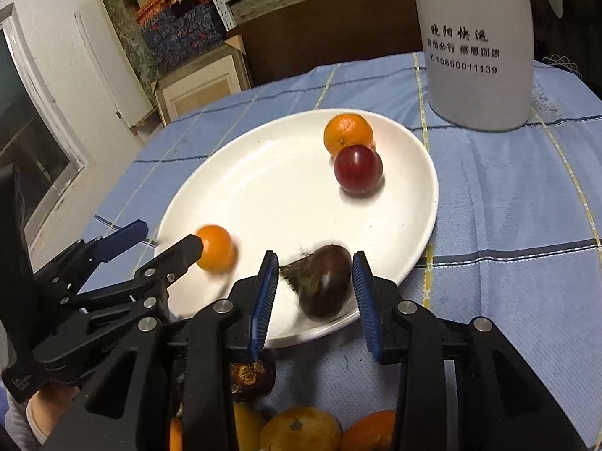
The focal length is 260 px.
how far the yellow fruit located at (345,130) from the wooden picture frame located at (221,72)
Around 42.1 in.

